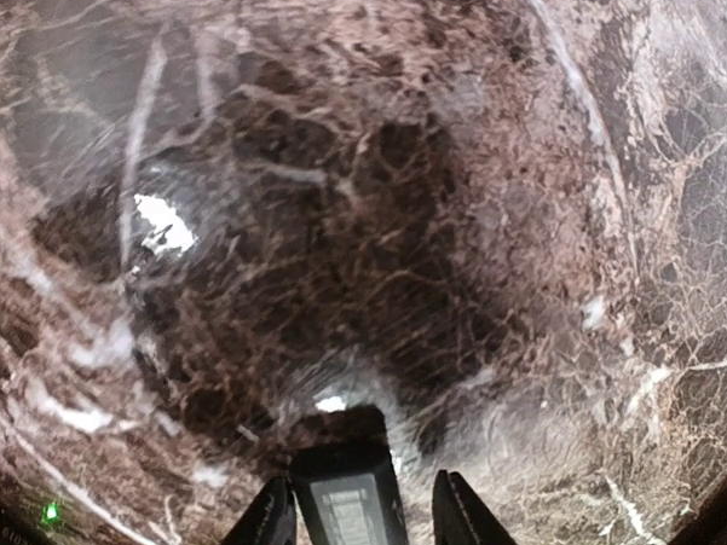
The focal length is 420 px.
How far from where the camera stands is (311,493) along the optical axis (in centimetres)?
8.3

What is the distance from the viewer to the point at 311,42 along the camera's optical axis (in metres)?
0.06

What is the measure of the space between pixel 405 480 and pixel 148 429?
68 mm

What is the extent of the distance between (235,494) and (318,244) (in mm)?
73

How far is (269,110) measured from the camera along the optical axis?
0.07m

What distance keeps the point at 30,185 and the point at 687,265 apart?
6.23 inches

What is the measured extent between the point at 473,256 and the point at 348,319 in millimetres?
28

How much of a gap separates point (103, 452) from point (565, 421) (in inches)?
4.97

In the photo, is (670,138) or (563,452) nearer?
(670,138)

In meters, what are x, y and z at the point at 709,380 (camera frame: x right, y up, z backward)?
(0.126, -0.039, -0.111)

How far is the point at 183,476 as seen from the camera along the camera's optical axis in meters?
0.09

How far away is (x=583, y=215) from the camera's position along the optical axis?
0.08 m

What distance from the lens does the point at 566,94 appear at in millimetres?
71

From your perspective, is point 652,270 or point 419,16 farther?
point 652,270

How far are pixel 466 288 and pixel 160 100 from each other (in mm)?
68

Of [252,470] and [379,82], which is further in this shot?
[252,470]

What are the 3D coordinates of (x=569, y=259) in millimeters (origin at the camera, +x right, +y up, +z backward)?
(45, 3, -84)

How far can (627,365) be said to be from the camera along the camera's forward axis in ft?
0.32

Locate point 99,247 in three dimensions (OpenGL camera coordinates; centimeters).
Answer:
(-5.1, 0.5, -6.9)

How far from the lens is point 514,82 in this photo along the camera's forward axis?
0.07 meters

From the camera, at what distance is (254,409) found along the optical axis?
8.7 centimetres
